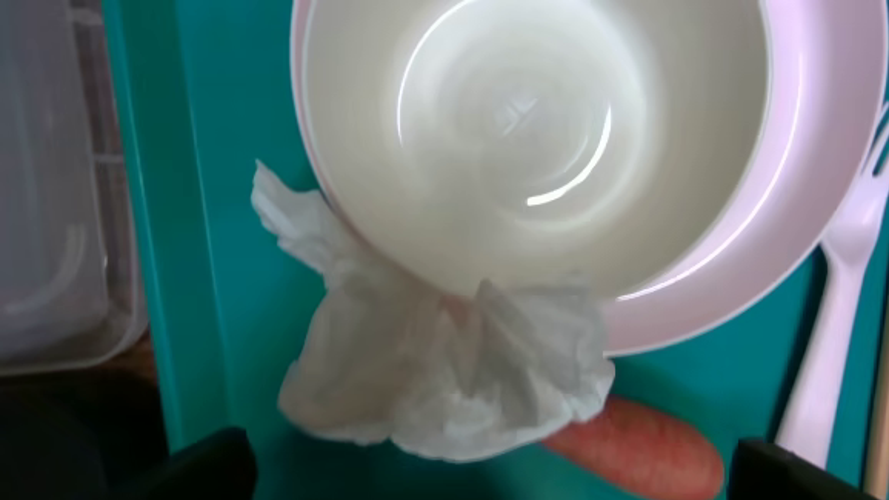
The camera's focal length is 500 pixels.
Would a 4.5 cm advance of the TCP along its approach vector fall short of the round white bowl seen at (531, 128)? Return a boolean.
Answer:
true
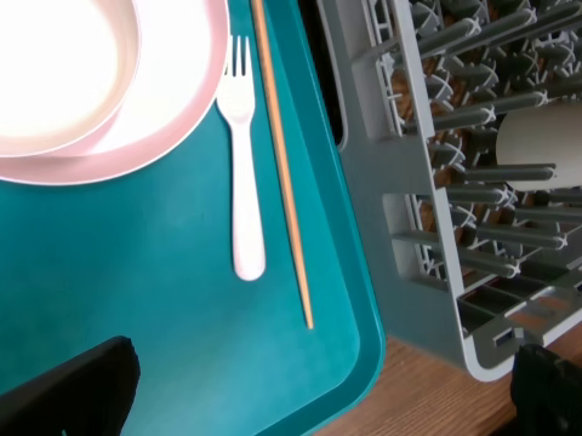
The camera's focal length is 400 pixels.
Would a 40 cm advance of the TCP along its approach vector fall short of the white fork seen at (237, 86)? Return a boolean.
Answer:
false
